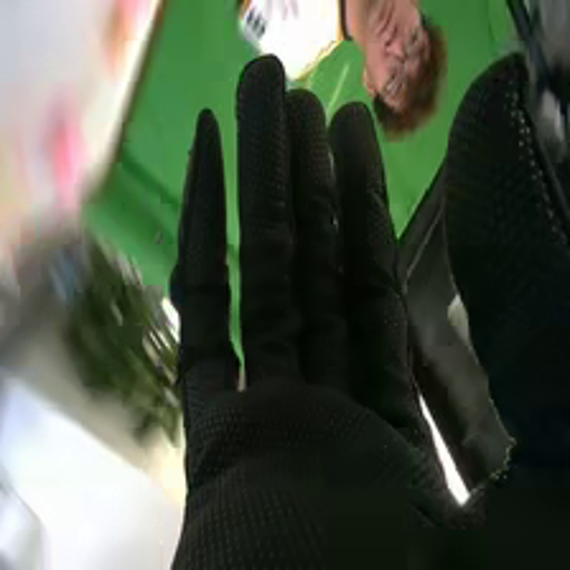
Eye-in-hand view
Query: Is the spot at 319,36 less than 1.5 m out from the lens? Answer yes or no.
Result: yes
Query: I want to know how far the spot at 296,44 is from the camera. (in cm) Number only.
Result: 83.7
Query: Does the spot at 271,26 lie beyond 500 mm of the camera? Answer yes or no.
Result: yes
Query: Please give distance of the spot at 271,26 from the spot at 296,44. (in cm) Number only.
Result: 8.2
